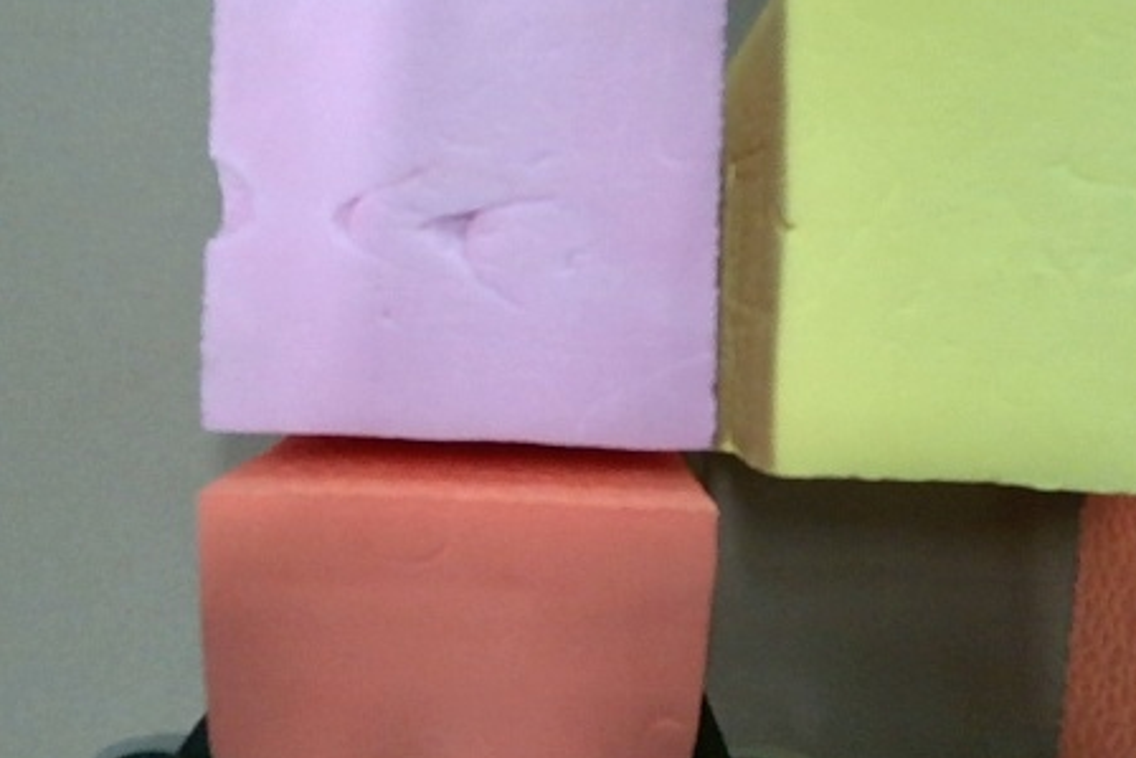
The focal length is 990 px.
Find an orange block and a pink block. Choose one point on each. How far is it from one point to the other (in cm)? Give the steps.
Orange block: at (455, 632), depth ≈ 11.1 cm
Pink block: at (465, 143), depth ≈ 11.8 cm
Difference across the image ≈ 5.7 cm
Depth difference = 11.8 - 11.1 = 0.7 cm
Distance = sqrt(difference across the image^2 + depth difference^2) = sqrt(5.7^2 + 0.7^2) = 5.7 cm
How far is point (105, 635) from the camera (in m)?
0.18
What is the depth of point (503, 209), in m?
0.12
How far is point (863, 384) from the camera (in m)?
0.12
